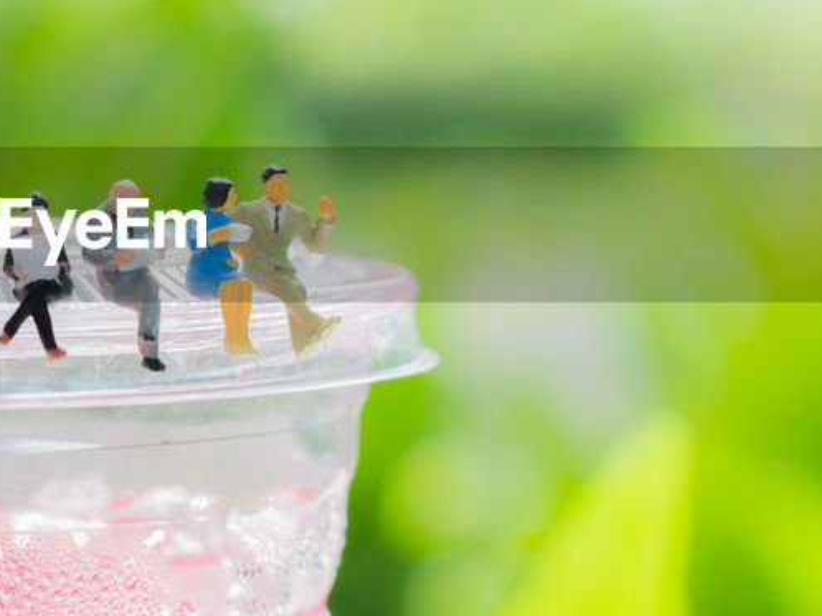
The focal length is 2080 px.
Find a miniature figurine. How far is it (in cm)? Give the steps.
Location: (274, 256)
Opposite edges: (266, 167), (309, 354)
Size in the image = sqrt((309 - 266)**2 + (354 - 167)**2) = 192 px
True size ~ 1.8 cm
Depth = focal length * true size / size in the image = 2080 * 1.8 / 192 = 19.5 cm
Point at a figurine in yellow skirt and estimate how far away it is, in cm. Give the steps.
Location: (222, 266)
Opposite edges: (212, 180), (235, 354)
Size in the image = sqrt((235 - 212)**2 + (354 - 180)**2) = 176 px
True size ~ 1.7 cm
Depth = focal length * true size / size in the image = 2080 * 1.7 / 176 = 20.1 cm
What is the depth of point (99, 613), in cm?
19.4
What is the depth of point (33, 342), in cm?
18.8
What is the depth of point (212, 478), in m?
0.205
